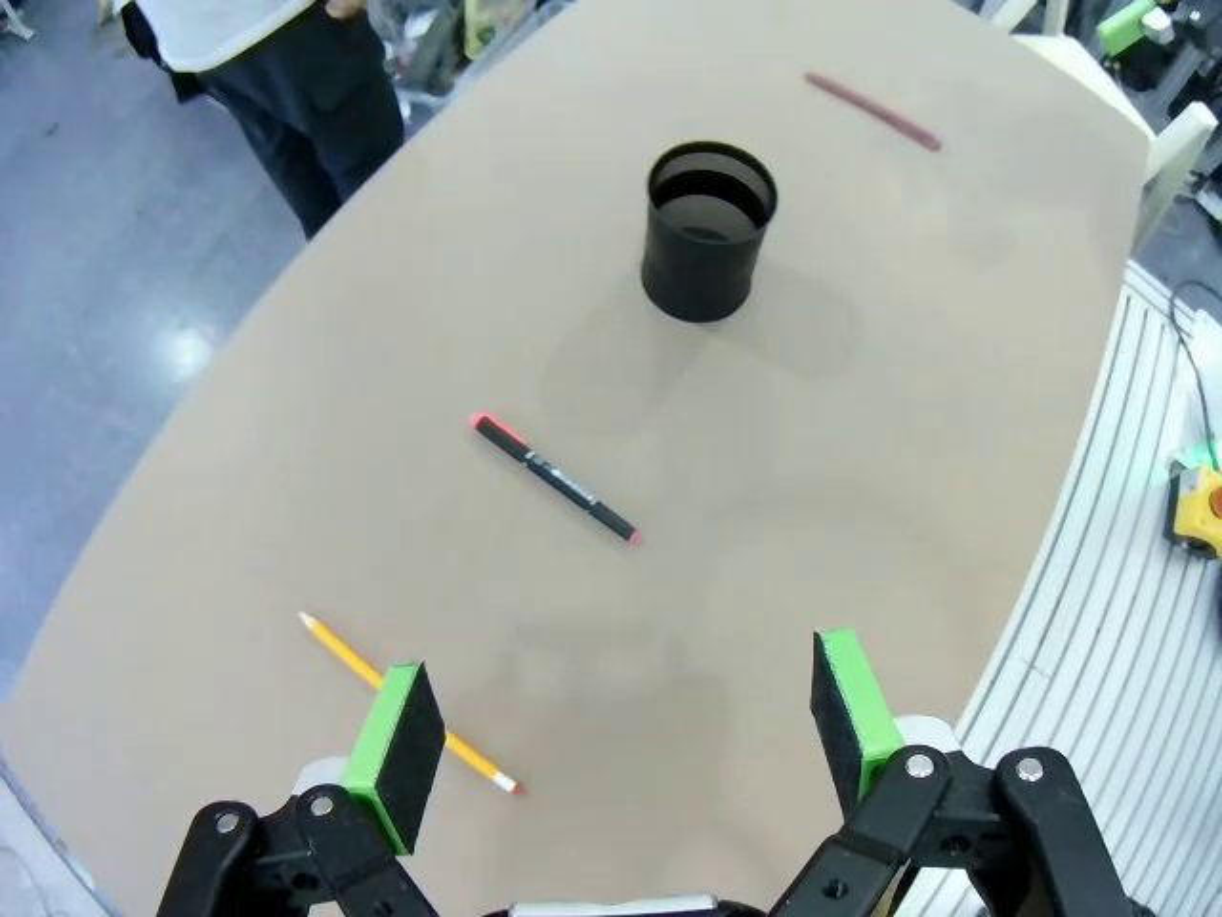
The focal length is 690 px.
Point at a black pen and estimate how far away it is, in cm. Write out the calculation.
Position in the image: (489, 428)
Opposite edges: (473, 414), (639, 539)
Apparent span = √((639 - 473)² + (539 - 414)²) = 208 px
Real span ≈ 13.9 cm
Distance from the camera = focal length · real span / apparent span = 690 · 13.9 / 208 = 46.1 cm
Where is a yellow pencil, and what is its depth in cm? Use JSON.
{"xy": [312, 621], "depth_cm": 42.5}
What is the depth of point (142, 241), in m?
1.649
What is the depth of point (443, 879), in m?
0.384
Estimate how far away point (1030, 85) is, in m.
0.573
